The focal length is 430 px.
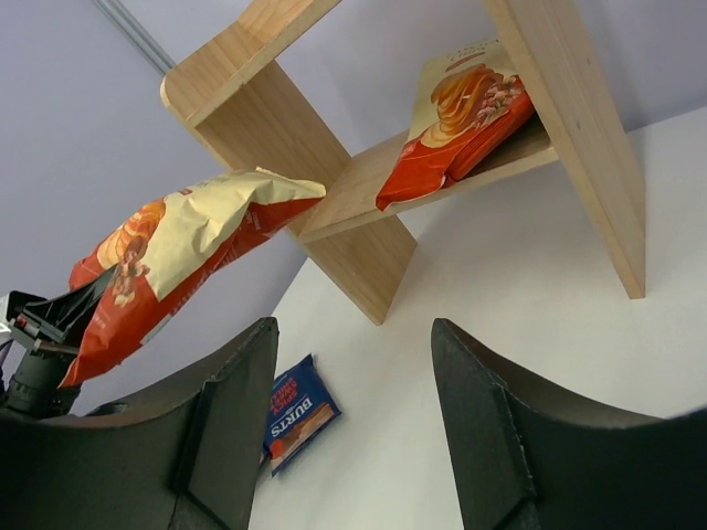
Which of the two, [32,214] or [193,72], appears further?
[32,214]

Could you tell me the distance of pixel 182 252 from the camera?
0.360 metres

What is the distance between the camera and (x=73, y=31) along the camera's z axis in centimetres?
85.1

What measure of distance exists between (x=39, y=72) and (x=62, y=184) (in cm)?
21.6

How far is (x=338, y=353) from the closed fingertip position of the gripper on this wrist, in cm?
61.3

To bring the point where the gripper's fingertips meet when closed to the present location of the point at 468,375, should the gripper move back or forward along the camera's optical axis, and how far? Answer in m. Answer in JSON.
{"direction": "back", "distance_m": 0.051}

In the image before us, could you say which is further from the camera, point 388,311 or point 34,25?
point 34,25

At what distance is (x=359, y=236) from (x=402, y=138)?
0.571 feet

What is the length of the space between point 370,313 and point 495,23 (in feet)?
1.570

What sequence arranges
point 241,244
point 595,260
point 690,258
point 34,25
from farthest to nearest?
1. point 34,25
2. point 595,260
3. point 690,258
4. point 241,244

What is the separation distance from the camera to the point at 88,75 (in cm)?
85.8

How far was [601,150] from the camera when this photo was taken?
0.433 m

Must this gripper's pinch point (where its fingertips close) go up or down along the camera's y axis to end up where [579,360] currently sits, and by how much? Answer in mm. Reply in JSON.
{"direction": "down", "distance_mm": 79}

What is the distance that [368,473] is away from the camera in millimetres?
535

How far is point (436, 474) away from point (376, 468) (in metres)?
0.088

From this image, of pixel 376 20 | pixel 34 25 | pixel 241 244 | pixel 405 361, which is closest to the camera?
pixel 241 244

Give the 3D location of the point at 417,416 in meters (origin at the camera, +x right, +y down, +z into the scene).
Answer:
(0.075, 0.187, 0.549)

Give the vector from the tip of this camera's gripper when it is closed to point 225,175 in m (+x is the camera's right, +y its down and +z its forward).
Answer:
(-0.127, -0.112, 0.270)

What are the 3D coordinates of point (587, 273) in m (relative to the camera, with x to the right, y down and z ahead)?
(0.286, 0.004, 0.537)

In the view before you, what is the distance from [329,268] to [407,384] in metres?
0.207

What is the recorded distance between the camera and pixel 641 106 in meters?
0.649

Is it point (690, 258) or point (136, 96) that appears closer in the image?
point (690, 258)

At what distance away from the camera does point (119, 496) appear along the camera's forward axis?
57 millimetres

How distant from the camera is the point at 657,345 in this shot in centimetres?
42.3

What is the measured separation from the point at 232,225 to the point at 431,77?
31.4cm

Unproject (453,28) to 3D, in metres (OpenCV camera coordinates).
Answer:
(0.151, -0.383, 0.679)

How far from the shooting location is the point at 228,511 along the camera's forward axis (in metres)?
0.092
